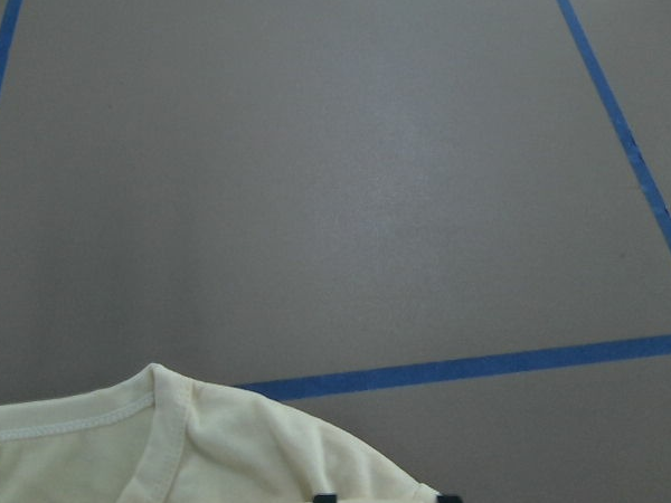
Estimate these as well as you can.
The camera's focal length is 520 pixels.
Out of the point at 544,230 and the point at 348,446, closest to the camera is the point at 348,446.
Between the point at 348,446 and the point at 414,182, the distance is 0.153 meters.
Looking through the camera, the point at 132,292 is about 0.267 meters away.
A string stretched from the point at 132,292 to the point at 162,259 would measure 0.022 meters.
